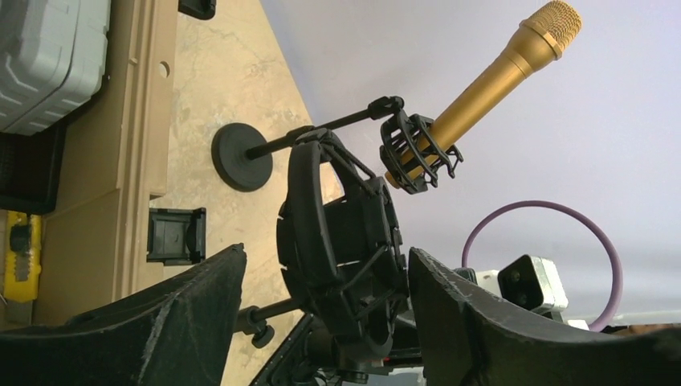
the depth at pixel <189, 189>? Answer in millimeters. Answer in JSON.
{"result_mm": 462}
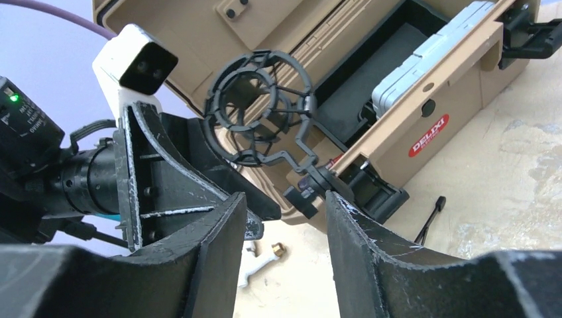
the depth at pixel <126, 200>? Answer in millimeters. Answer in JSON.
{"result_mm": 186}
